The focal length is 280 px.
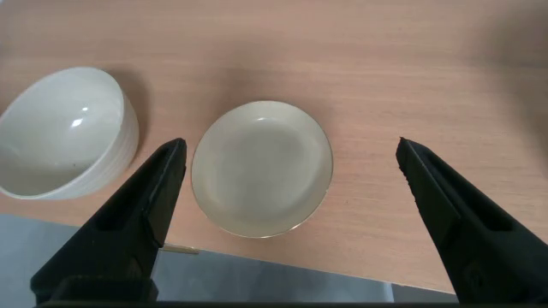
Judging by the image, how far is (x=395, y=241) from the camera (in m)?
0.266

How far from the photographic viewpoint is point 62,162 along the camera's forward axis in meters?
0.346

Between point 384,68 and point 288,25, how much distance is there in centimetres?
14.9

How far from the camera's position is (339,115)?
0.329 m

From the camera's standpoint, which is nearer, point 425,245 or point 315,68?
point 425,245

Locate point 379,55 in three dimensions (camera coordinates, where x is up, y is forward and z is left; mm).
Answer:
(123, 348, -133)

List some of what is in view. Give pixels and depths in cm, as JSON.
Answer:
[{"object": "deep cream bowl", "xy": [64, 129], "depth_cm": 35.9}, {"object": "shallow cream dish", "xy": [262, 168], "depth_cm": 31.9}]

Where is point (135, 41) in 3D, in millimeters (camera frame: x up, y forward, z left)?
(177, 439, 217)

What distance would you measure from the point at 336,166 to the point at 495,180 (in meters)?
0.154

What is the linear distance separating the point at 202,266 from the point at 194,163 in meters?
0.801

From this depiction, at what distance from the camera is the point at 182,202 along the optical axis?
0.323 m

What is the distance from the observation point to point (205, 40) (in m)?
0.413

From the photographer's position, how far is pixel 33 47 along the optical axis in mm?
479

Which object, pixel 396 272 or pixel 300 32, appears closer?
pixel 396 272

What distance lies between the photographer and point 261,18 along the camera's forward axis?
1.344 ft

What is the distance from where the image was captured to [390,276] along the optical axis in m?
0.257

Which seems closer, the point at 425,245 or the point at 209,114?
the point at 425,245

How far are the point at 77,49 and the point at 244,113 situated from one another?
342mm
